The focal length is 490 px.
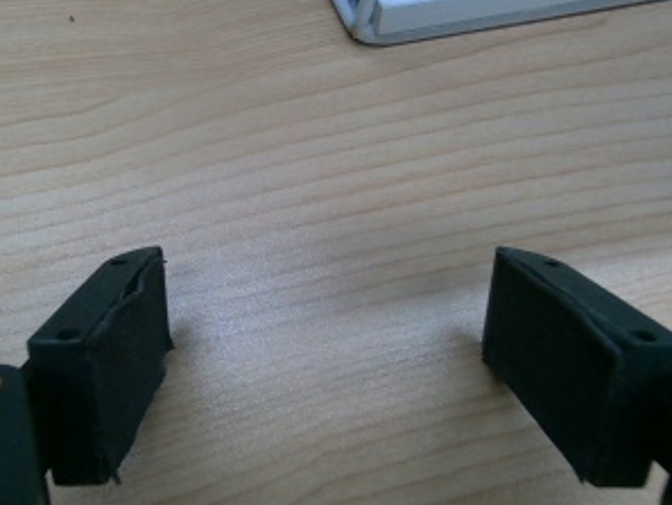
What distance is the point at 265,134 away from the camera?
0.135 meters

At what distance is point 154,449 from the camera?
3.65 inches

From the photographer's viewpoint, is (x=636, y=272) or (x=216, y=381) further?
(x=636, y=272)

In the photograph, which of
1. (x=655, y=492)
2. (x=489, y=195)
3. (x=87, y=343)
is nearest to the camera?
(x=87, y=343)

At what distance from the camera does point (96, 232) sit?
11.5 cm

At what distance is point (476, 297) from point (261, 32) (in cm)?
10.6

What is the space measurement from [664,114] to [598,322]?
109 millimetres

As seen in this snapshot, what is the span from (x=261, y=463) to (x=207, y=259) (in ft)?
0.154

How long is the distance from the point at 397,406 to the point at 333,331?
0.066 feet

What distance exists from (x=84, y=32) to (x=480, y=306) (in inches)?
5.69

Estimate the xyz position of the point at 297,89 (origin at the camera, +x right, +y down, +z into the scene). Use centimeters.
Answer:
(-1.2, -4.8, 14.4)

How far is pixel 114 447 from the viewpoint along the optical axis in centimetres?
6.5

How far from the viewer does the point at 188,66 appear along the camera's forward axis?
14.5 cm

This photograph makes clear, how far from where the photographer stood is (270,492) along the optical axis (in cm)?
9.2

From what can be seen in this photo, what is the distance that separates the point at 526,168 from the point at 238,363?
0.091 metres

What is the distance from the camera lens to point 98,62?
14.3 centimetres

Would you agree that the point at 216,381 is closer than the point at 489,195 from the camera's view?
Yes

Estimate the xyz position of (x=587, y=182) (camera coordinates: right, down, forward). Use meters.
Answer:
(0.065, -0.018, 0.136)

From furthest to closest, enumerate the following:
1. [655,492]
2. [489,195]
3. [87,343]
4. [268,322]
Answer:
1. [489,195]
2. [268,322]
3. [655,492]
4. [87,343]

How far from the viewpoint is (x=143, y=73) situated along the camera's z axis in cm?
14.2

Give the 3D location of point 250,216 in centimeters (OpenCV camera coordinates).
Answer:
(-2.2, -0.9, 12.1)

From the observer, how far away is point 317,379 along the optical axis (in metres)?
0.103

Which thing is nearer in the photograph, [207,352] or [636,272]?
[207,352]
